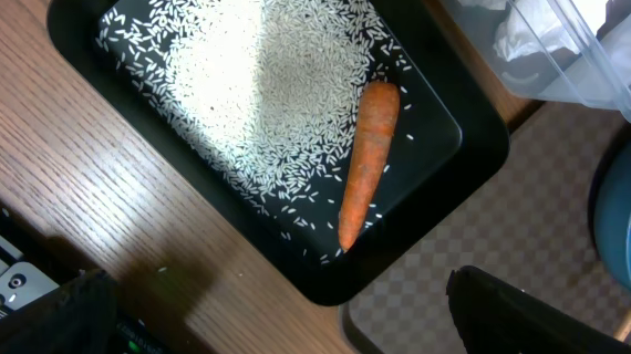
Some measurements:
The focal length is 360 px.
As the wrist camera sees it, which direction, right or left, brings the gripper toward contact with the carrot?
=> right
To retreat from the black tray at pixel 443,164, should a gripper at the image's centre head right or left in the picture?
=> left
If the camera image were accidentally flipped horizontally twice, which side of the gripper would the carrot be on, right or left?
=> right
